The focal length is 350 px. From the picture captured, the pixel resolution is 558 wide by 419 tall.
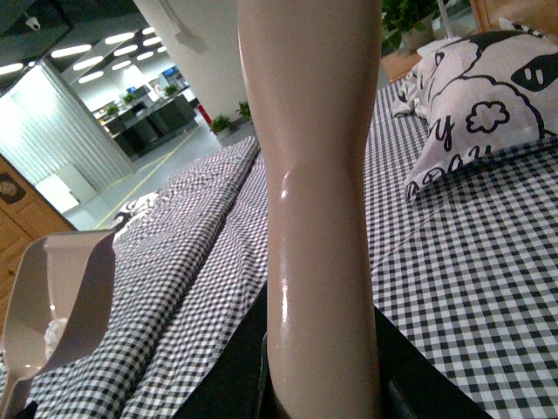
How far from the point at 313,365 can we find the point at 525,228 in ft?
2.012

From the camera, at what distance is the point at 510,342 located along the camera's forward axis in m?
0.428

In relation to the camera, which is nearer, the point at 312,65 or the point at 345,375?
the point at 345,375

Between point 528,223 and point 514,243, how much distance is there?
4.7 cm

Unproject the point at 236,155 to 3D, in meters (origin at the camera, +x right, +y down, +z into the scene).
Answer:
(-0.185, -0.253, 1.530)

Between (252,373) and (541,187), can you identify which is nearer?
(252,373)

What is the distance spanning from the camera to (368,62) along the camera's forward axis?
0.086 m

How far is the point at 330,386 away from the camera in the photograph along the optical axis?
6.3 centimetres

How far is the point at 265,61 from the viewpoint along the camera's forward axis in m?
0.089

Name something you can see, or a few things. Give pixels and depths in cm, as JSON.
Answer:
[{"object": "beige brush handle", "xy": [317, 175], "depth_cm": 7.7}]

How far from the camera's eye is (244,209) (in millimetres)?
1162

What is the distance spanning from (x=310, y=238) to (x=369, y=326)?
0.069ft

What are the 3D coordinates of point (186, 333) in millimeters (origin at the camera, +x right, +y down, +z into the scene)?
(-209, 270, 781)

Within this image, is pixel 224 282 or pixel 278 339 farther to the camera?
pixel 224 282

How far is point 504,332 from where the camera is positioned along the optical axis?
0.441m

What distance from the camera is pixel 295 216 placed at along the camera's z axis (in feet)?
0.245

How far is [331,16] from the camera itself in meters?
0.087
